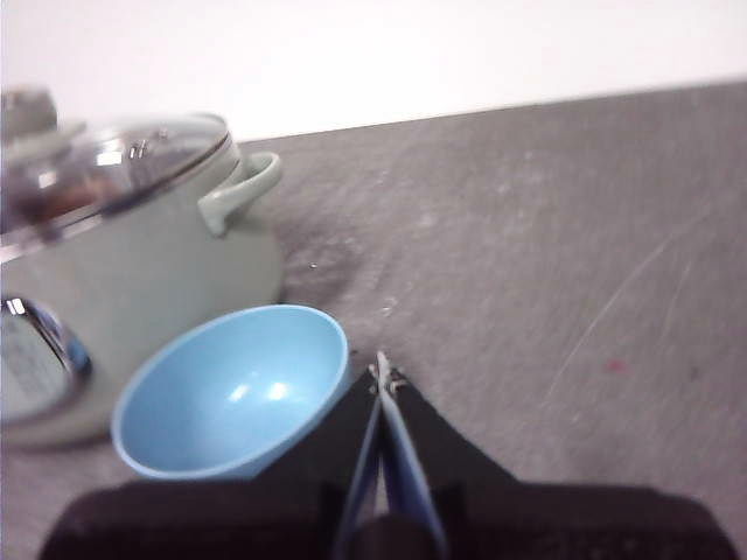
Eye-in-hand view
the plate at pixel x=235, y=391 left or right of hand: left
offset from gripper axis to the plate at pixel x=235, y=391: left by 8.8 centimetres, then down by 10.5 centimetres
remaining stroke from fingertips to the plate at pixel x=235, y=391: 15.4 centimetres
